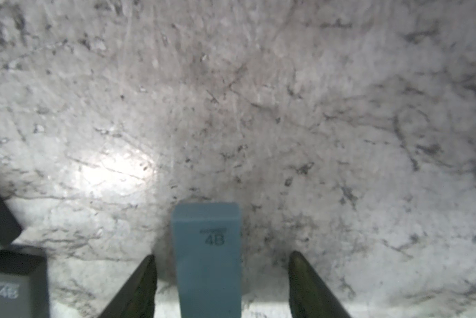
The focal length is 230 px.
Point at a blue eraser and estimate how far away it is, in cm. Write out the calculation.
Position in the image: (207, 262)
Opposite edges: (174, 262), (241, 262)
Span in the image = 241 - 174 = 67 px
Actual span ≈ 2.5 cm
Depth = focal length · actual span / span in the image = 230 · 2.5 / 67 = 8.6 cm
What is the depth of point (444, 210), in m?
0.090
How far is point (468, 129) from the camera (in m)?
0.082
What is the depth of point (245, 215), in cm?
9.1
